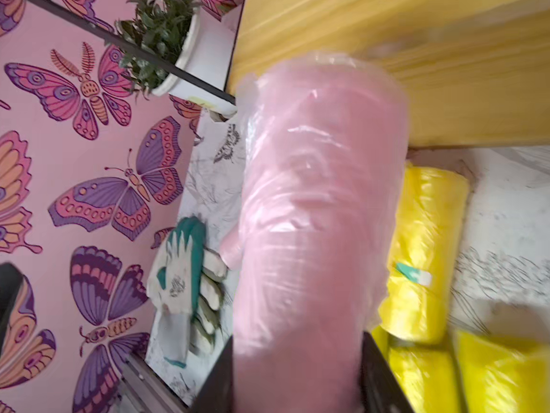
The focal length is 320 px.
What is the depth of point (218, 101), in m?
0.557
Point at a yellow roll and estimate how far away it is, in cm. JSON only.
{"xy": [435, 190], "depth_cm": 26.2}
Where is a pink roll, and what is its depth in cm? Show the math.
Pixel: (327, 130)
Edges: (242, 254), (385, 266)
Span in the image = √((385 − 242)² + (266 − 254)²) = 144 px
Real span ≈ 4.1 cm
Depth = focal length × real span ÷ span in the image = 320 × 4.1 ÷ 144 = 9.1 cm
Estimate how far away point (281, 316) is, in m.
0.080
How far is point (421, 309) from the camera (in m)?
0.254
